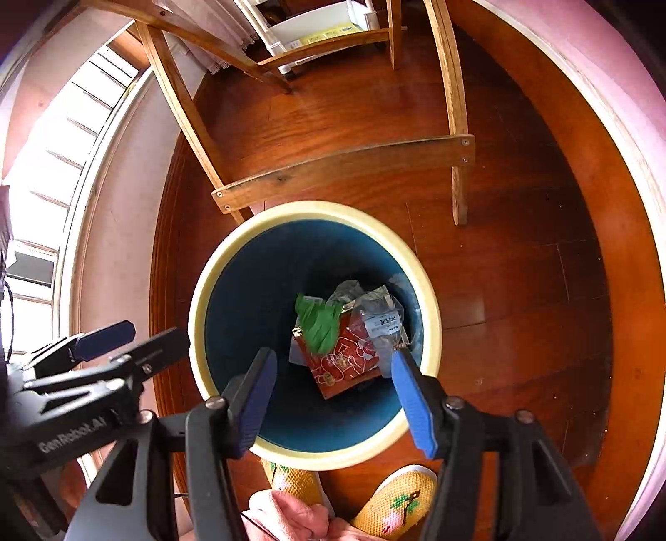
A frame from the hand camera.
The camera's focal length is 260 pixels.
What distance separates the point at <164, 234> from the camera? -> 22.2 inches
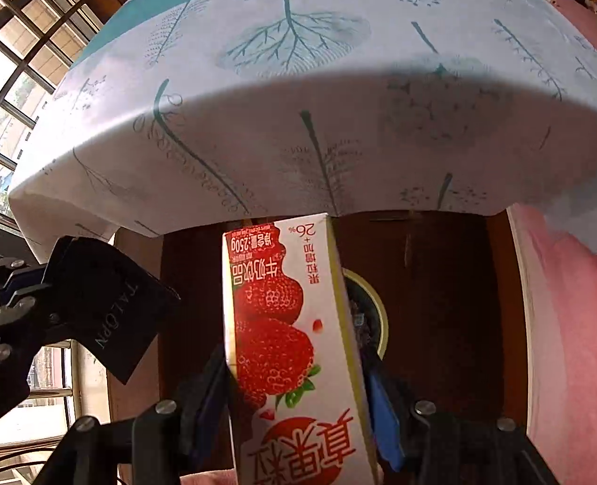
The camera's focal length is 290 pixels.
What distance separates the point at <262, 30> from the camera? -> 6.3 inches
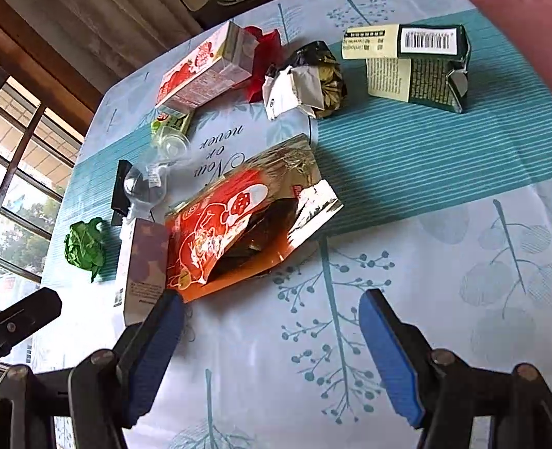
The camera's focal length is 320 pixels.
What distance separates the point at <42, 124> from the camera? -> 26.7 inches
